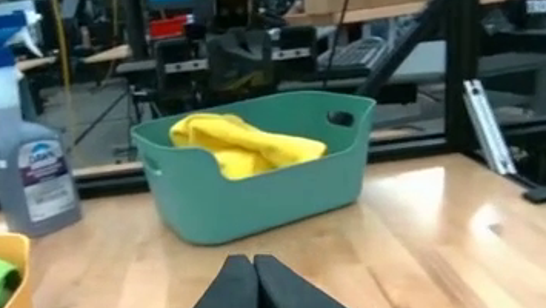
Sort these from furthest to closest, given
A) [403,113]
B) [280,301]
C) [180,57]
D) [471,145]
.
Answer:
[403,113] → [471,145] → [180,57] → [280,301]

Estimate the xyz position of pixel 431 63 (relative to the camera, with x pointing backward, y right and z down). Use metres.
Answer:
(-1.037, 0.303, -0.172)

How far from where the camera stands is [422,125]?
949 mm

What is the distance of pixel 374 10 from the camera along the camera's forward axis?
258.5 centimetres

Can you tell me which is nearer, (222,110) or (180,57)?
(180,57)

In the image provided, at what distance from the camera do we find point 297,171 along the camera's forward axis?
573mm

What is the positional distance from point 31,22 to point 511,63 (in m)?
3.067

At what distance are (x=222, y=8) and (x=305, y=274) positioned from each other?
321 millimetres

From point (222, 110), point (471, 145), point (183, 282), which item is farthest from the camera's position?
point (471, 145)

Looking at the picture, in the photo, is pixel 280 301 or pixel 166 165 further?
pixel 166 165

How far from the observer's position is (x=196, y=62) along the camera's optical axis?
1.940 feet

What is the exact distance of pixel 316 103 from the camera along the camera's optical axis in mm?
726

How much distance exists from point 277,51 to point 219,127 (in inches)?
4.47

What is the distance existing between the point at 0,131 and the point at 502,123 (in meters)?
0.766

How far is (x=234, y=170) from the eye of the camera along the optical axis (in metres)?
0.579

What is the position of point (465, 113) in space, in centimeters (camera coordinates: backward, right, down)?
(-78.9, 28.1, -5.8)

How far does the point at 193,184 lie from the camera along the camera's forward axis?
1.719 feet

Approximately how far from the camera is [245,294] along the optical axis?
0.270ft

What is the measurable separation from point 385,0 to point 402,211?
2.199 meters

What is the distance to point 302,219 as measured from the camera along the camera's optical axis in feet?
2.005

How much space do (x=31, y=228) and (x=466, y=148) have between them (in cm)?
64.3

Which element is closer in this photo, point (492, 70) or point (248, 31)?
point (248, 31)

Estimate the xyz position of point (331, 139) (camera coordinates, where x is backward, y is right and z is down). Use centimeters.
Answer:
(-70.8, 7.8, -1.9)
